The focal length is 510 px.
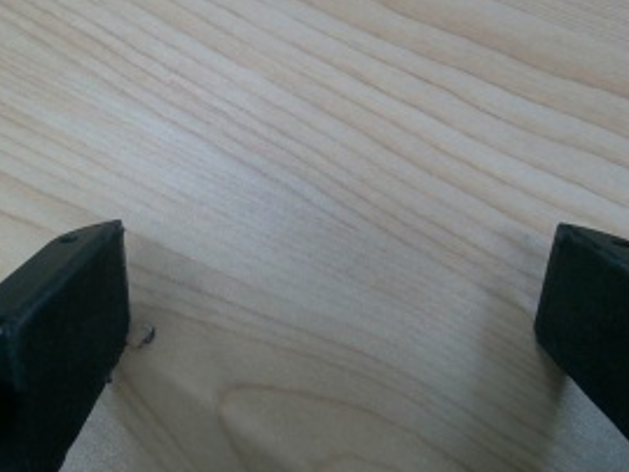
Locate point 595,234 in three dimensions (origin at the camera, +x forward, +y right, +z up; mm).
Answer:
(85, 45, 0)

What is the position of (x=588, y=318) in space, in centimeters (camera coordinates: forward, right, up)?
(8.1, 4.2, -1.3)

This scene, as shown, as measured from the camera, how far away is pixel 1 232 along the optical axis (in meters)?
0.11

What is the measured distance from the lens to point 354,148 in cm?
12.2

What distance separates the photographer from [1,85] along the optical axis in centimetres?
12.6

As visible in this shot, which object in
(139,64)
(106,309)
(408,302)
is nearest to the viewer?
(106,309)

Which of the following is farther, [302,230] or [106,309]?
[302,230]

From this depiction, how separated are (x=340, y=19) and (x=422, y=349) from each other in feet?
0.30

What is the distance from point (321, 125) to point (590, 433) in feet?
0.28

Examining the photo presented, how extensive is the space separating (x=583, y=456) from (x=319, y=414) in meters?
0.05

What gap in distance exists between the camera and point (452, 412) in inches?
3.83

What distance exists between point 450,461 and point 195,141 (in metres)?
0.09

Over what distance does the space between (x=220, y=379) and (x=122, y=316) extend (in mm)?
22

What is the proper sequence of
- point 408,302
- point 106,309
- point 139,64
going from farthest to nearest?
point 139,64 > point 408,302 > point 106,309

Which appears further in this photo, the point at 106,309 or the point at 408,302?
the point at 408,302

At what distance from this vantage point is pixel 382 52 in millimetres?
136

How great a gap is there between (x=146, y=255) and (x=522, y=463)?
8.3 centimetres

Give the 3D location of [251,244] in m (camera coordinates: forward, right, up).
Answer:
(0.110, -0.014, -0.002)

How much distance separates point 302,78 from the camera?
0.13 meters

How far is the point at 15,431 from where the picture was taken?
5.9 cm

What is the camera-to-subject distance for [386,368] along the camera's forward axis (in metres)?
0.10

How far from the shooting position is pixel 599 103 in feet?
0.43

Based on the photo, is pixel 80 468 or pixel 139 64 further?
pixel 139 64
